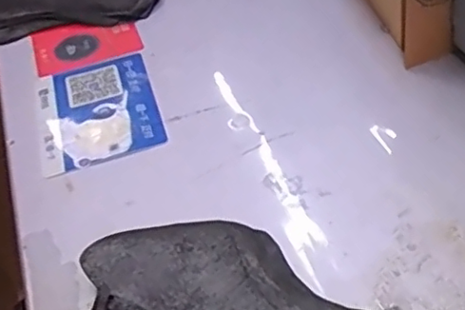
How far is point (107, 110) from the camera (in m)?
0.653
